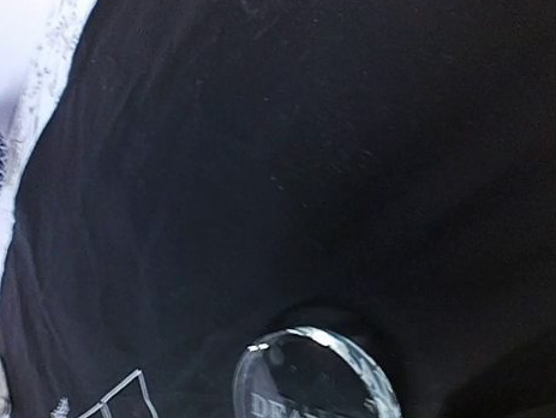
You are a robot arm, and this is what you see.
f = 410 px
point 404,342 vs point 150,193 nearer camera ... point 404,342
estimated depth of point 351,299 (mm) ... 110
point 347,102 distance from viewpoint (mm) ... 115
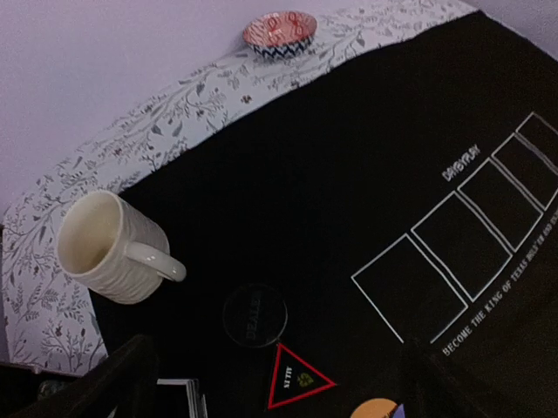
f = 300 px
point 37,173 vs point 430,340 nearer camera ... point 430,340
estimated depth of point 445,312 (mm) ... 227
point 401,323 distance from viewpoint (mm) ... 231
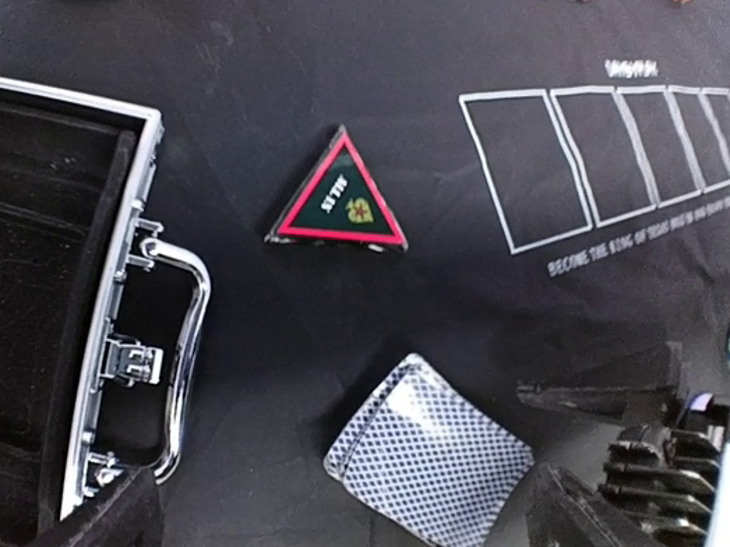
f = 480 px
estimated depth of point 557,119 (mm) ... 286
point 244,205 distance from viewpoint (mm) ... 214
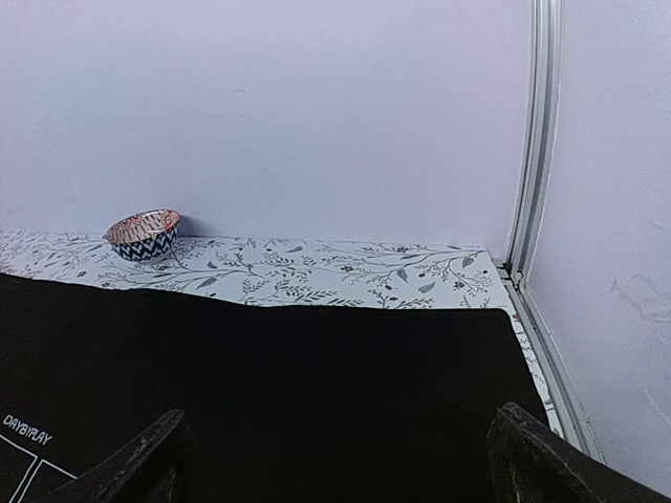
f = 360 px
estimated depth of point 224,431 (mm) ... 238
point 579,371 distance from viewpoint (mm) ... 284
